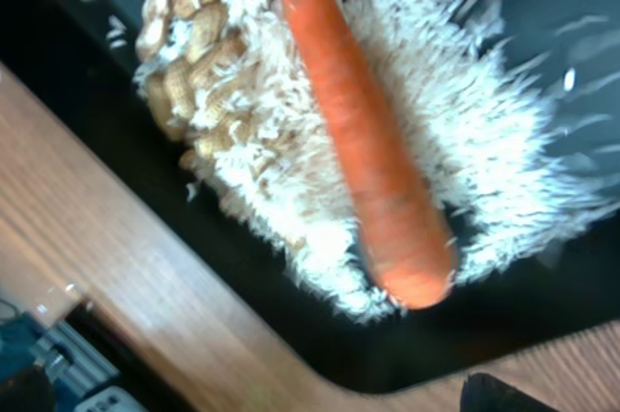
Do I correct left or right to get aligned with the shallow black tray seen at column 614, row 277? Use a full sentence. Compared with the jaws, the shallow black tray is off to the right.
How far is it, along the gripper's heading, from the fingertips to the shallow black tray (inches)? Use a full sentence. The forward offset of the shallow black tray from the gripper's fingertips along the approach axis is 1.6 in.
